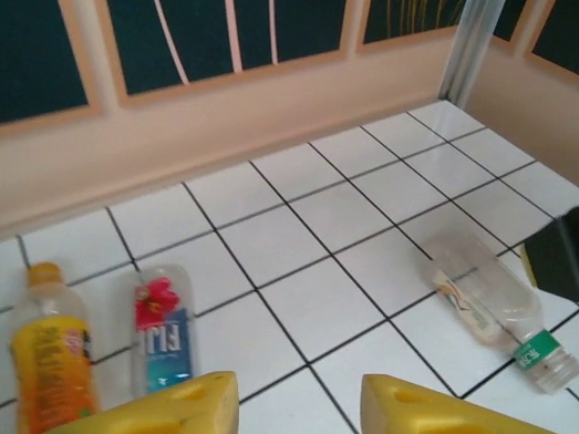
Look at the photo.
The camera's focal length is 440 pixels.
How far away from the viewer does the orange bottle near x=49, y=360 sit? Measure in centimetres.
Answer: 33 centimetres from the camera.
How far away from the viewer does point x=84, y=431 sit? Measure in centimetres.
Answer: 7 centimetres from the camera.
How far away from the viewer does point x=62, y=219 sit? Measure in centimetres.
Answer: 52 centimetres from the camera.
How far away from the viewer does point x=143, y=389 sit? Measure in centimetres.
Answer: 34 centimetres from the camera.
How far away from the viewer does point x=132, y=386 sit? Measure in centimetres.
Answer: 38 centimetres from the camera.
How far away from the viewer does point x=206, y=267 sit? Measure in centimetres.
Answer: 48 centimetres from the camera.
